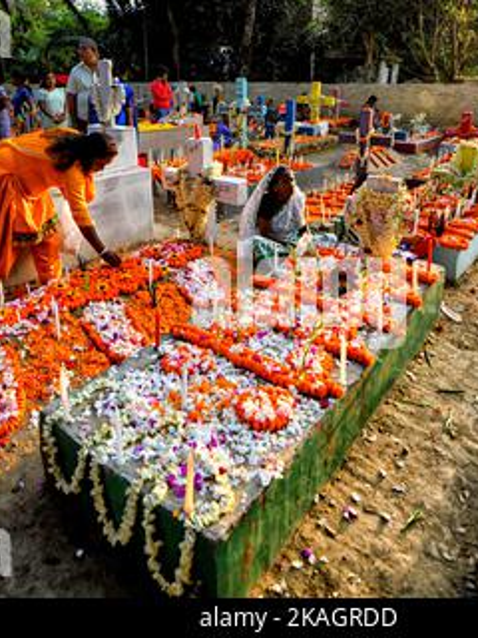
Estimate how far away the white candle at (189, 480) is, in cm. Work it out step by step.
Edges: (189, 451), (188, 518)
Actual size ≈ 32.0 cm
Size in pixels = sqrt((189 - 188)^2 + (518 - 451)^2) = 67 px
Focal length ≈ 520 px
Distance = focal length * actual size / size in pixels = 520 * 32.0 / 67 = 248.4 cm
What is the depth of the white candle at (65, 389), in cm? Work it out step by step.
Edges: (63, 365), (67, 413)
Actual size ≈ 29.4 cm
Size in pixels = sqrt((67 - 63)^2 + (413 - 365)^2) = 48 px
Distance = focal length * actual size / size in pixels = 520 * 29.4 / 48 = 318.5 cm
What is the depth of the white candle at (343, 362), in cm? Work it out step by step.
Edges: (343, 333), (342, 386)
Actual size ≈ 37.7 cm
Size in pixels = sqrt((343 - 342)^2 + (386 - 333)^2) = 53 px
Distance = focal length * actual size / size in pixels = 520 * 37.7 / 53 = 369.9 cm
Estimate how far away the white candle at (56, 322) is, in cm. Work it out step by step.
Edges: (53, 299), (58, 339)
Actual size ≈ 36.0 cm
Size in pixels = sqrt((58 - 53)^2 + (339 - 299)^2) = 40 px
Distance = focal length * actual size / size in pixels = 520 * 36.0 / 40 = 468.0 cm
